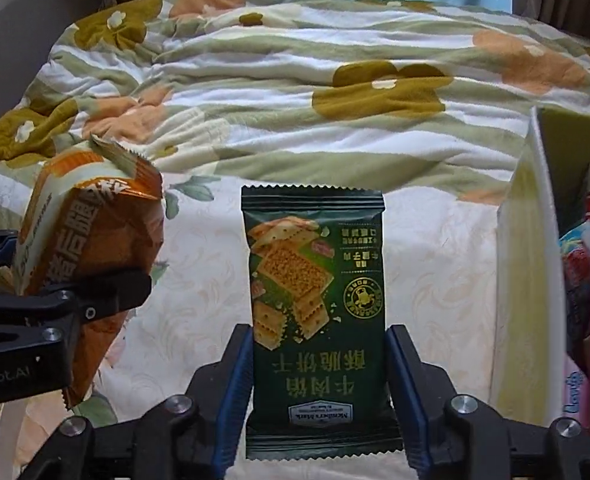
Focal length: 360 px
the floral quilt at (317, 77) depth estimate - 728 mm
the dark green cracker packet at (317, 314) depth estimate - 109 mm
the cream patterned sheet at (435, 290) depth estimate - 261 mm
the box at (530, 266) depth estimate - 169 mm
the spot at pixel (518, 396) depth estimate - 148 mm
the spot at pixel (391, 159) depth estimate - 545 mm
